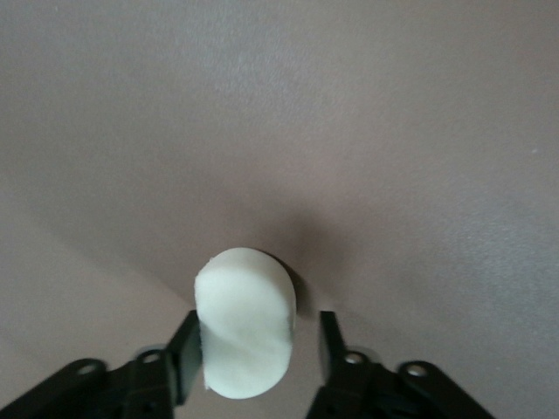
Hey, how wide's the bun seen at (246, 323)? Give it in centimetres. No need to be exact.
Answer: 4 cm
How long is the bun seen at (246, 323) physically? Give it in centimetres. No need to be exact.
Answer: 6 cm
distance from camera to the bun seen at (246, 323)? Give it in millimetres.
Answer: 140 mm
